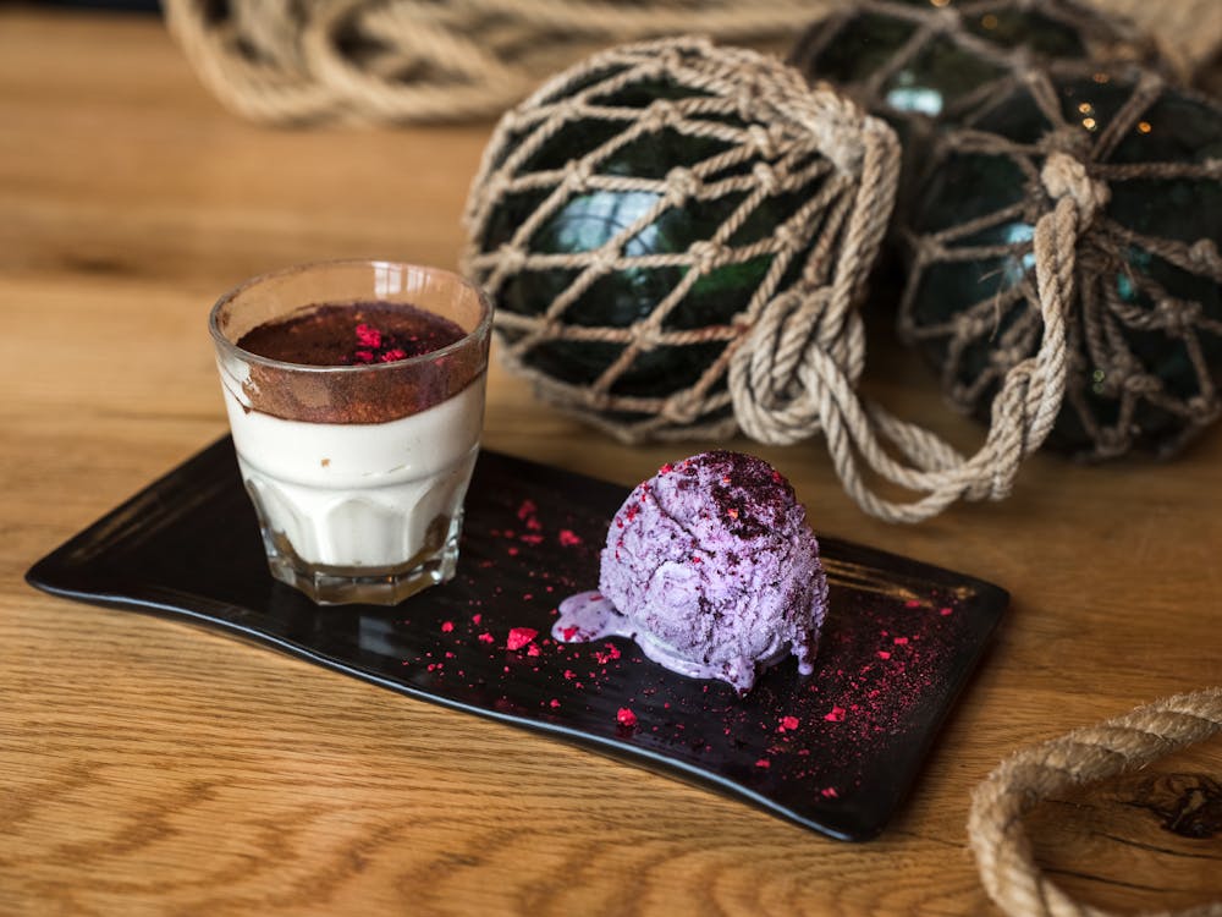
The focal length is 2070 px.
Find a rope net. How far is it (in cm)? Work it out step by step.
Position in the image: (769, 313)
Opposite edges: (490, 147), (1047, 421)
Size in the image = sqrt((1047 - 490)^2 + (421 - 147)^2) = 621 px
Physical size ≈ 19.3 cm
Distance from the camera = focal length * physical size / size in the image = 2070 * 19.3 / 621 = 64.3 cm
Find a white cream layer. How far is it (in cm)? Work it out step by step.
Position in the image: (359, 477)
Opposite edges: (249, 487), (474, 462)
Size in the image = sqrt((474 - 249)^2 + (487 - 462)^2) = 226 px
Physical size ≈ 6.4 cm
Distance from the camera = focal length * physical size / size in the image = 2070 * 6.4 / 226 = 58.6 cm
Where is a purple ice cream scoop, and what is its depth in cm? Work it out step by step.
Position in the image: (709, 571)
Opposite edges: (562, 603), (816, 549)
Size in the image = sqrt((816 - 562)^2 + (603 - 549)^2) = 260 px
Physical size ≈ 7.1 cm
Distance from the camera = focal length * physical size / size in the image = 2070 * 7.1 / 260 = 56.5 cm
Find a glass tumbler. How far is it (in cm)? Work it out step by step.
Position in the image: (356, 429)
Opposite edges: (343, 263), (370, 603)
Size in the image = sqrt((370 - 343)^2 + (603 - 263)^2) = 341 px
Physical size ≈ 9.7 cm
Distance from the camera = focal length * physical size / size in the image = 2070 * 9.7 / 341 = 58.9 cm
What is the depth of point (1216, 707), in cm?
55.7
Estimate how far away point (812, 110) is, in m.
0.641
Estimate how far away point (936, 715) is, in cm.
55.7
